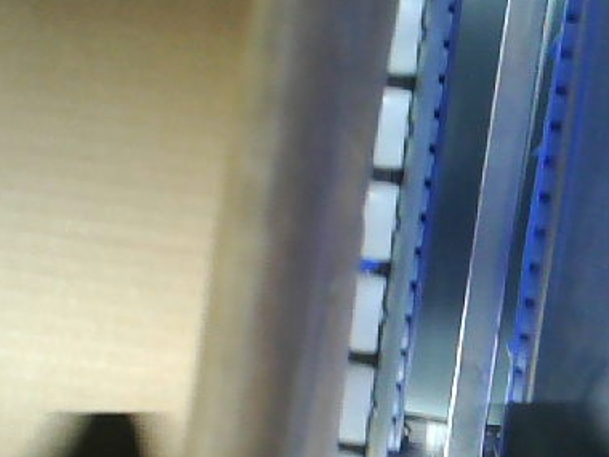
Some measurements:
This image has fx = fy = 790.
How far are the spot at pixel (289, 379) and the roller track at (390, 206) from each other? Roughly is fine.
Straight-line distance, the spot at pixel (289, 379) to the roller track at (390, 206): 24 cm.
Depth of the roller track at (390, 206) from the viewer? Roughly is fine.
The roller track at (390, 206) lies at roughly 31 cm from the camera.
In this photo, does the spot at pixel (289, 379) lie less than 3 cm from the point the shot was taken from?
nope
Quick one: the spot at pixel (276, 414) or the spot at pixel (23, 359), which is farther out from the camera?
In this photo, of the spot at pixel (23, 359) and the spot at pixel (276, 414), the more distant one is the spot at pixel (23, 359).
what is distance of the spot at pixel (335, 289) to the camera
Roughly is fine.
In camera coordinates, the spot at pixel (335, 289) has a depth of 8 cm.
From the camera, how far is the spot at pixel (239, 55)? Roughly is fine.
The distance between the lens and the spot at pixel (239, 55) is 29 cm.
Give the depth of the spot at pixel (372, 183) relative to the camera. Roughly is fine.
The spot at pixel (372, 183) has a depth from the camera of 31 cm.
